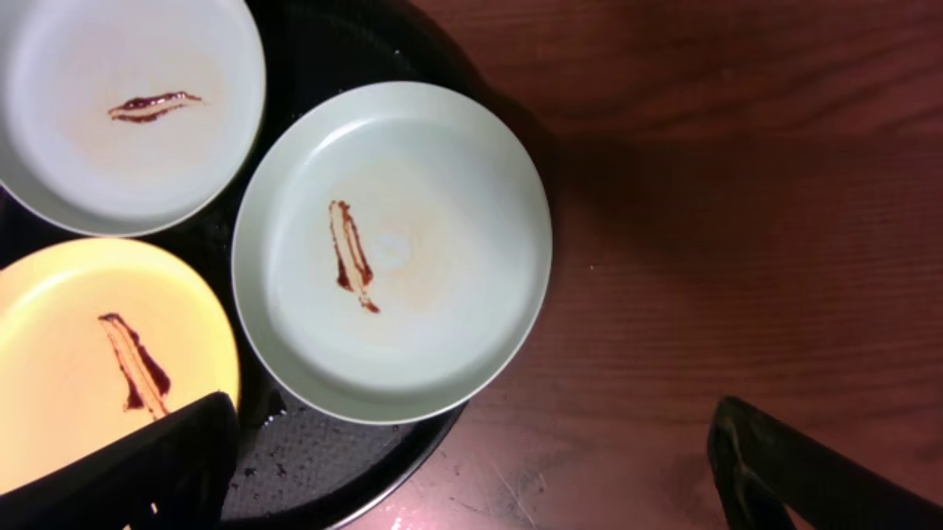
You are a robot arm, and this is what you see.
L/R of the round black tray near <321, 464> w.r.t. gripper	Left
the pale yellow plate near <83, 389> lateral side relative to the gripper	Left
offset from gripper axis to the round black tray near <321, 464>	3.3 in left and 5.8 in down
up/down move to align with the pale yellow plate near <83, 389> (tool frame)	4.6 in down
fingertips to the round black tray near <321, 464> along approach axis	5.1 in
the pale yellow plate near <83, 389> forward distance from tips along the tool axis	6.1 in
